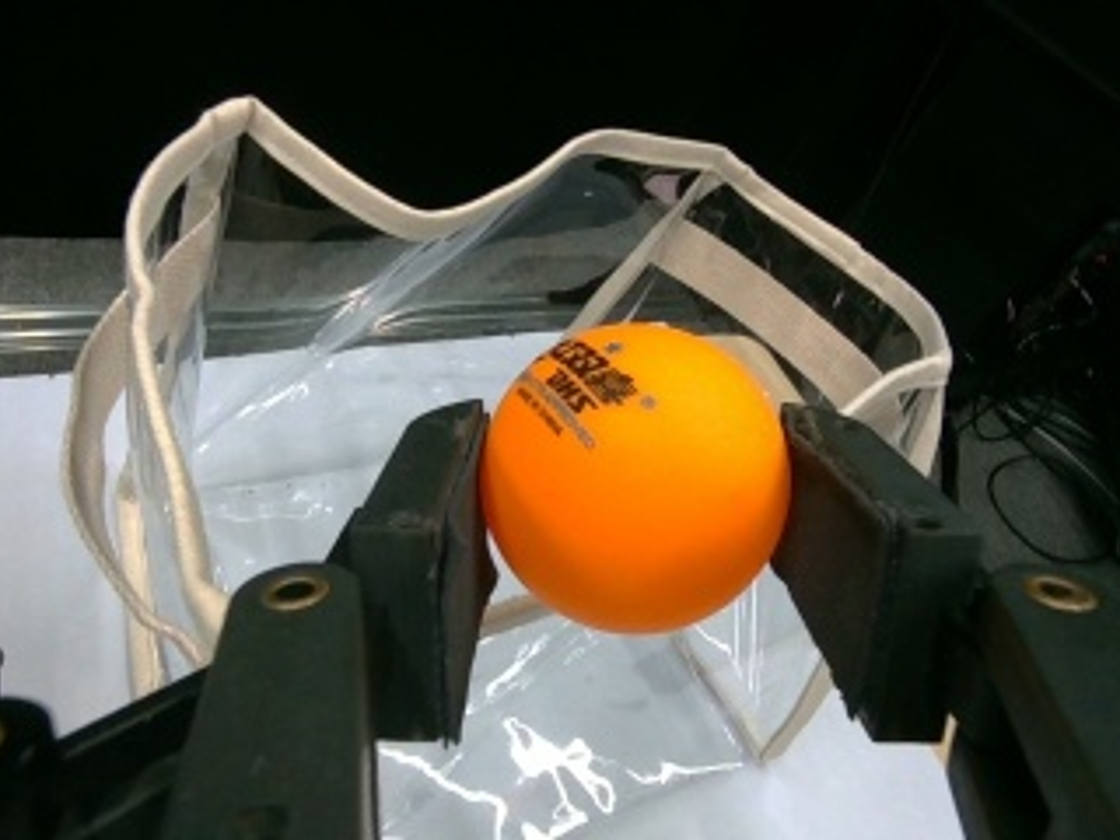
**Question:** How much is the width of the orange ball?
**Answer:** roughly 1.2 inches

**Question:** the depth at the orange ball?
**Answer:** roughly 2.7 inches

